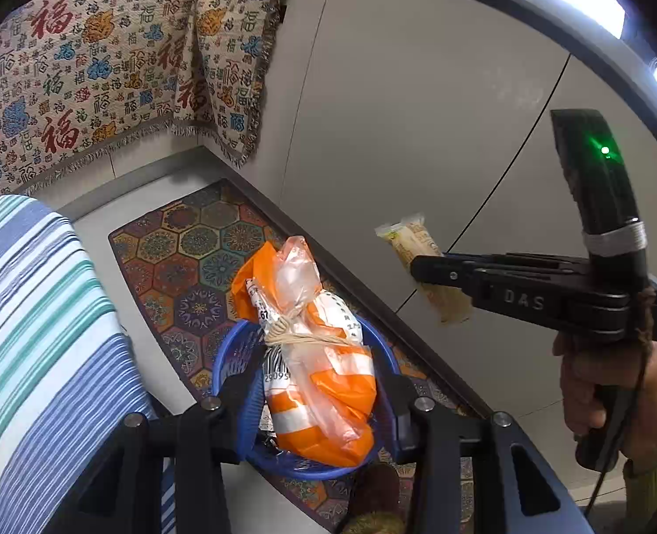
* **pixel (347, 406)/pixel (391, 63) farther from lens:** Pixel (391, 63)
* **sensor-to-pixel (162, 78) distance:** 540 mm
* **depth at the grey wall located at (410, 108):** 368 mm
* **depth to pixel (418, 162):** 410 mm
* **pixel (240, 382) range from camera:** 85 mm
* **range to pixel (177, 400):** 448 mm
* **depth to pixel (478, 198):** 366 mm
